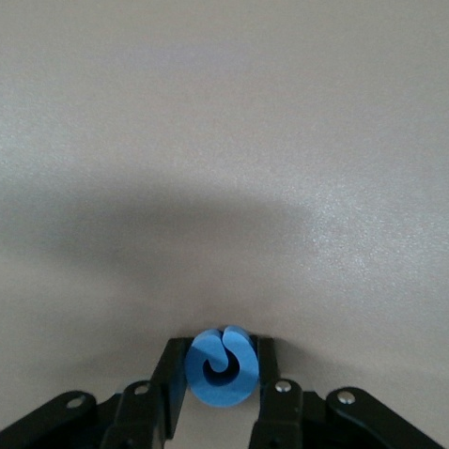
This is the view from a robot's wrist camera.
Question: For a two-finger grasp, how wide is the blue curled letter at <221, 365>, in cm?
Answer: I'd estimate 3.0 centimetres.

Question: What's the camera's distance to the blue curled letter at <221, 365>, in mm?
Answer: It's roughly 146 millimetres from the lens.

